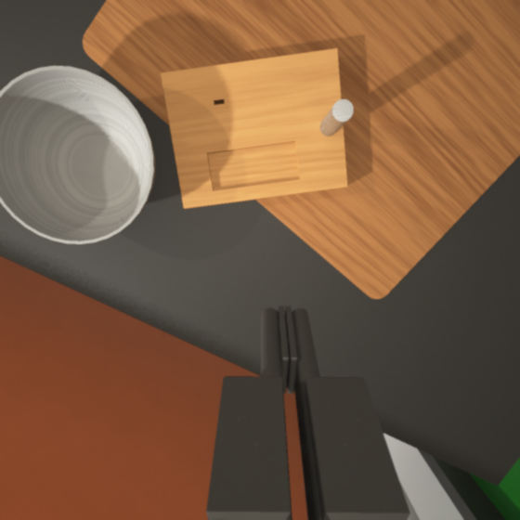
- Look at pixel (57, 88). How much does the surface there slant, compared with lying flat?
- 67°
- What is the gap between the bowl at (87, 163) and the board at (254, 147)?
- 1 inch
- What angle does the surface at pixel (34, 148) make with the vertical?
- 40°
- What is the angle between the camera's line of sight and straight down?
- 10°
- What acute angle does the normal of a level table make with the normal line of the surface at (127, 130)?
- 45°
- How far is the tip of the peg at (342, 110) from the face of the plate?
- 2 inches
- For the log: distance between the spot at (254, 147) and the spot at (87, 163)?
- 8 inches
